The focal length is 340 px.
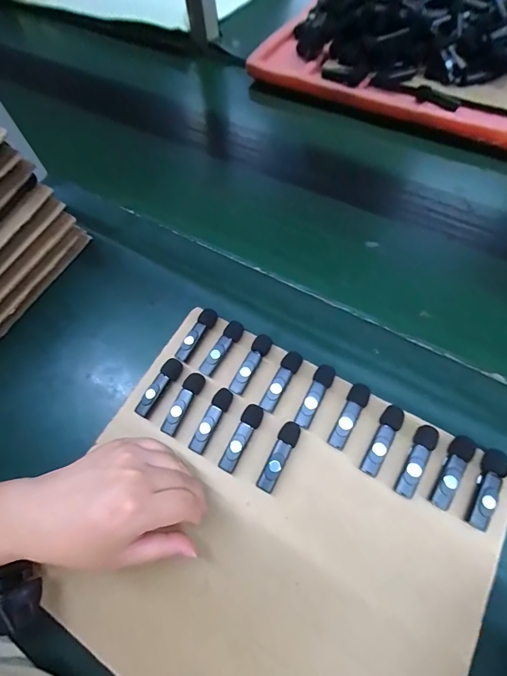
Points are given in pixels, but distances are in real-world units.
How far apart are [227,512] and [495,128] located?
58.8 centimetres

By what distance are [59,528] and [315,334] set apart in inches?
10.69

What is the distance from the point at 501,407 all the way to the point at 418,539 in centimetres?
15.0

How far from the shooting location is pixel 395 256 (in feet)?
1.377

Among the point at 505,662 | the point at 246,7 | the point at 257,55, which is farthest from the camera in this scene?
the point at 246,7

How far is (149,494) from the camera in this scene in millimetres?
236

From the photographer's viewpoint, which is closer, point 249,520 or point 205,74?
point 249,520

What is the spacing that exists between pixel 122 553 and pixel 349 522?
180mm

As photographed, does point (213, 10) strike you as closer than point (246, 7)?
Yes

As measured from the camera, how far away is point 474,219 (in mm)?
449

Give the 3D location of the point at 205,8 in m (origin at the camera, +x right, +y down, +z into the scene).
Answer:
(-0.081, -0.555, 0.575)

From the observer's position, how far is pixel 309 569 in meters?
0.281

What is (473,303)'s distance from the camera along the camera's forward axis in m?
0.388

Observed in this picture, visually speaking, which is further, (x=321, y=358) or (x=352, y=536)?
(x=321, y=358)

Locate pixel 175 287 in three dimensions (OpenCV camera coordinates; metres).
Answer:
(-0.098, -0.064, 0.428)

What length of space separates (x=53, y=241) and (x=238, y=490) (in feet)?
1.167

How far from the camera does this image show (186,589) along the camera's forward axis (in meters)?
0.282

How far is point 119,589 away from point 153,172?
36.67 inches

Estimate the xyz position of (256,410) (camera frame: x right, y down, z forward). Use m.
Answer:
(0.003, 0.070, 0.330)

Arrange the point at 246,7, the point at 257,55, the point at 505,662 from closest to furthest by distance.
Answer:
1. the point at 505,662
2. the point at 257,55
3. the point at 246,7

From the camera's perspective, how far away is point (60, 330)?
0.405 meters

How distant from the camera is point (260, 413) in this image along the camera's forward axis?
330 millimetres

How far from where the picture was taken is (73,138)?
81.3 centimetres
